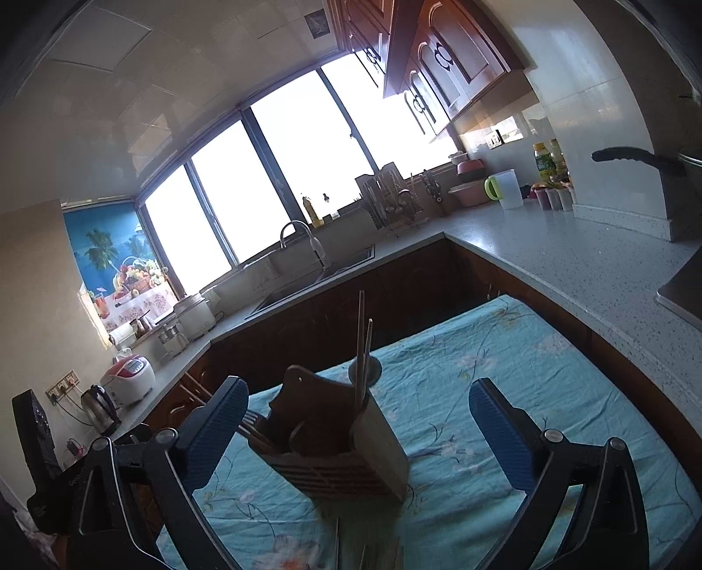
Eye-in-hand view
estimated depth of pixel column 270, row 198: 188 cm
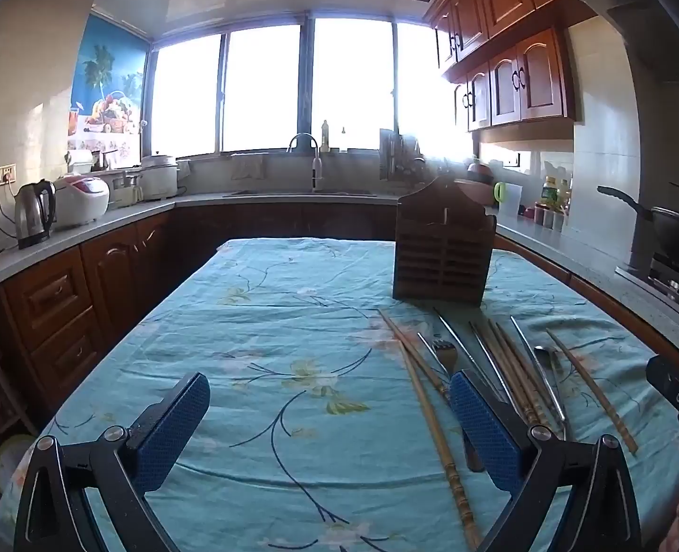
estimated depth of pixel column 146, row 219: 113 cm
